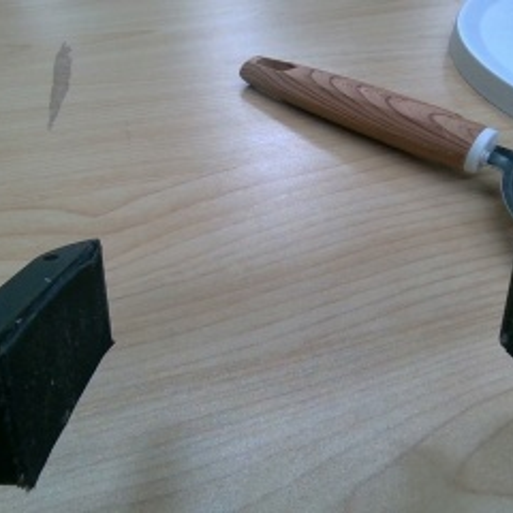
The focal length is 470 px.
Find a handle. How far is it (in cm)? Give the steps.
Pixel: (392, 118)
Edge pixels: (359, 132), (375, 85)
Size in the image = sqrt((375 - 359)^2 + (132 - 85)^2) = 50 px
Physical size: about 2.0 cm
Depth = focal length * physical size / size in the image = 470 * 2.0 / 50 = 18.8 cm
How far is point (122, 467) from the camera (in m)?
0.113
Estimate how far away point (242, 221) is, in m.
0.168
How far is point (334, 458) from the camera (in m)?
0.113
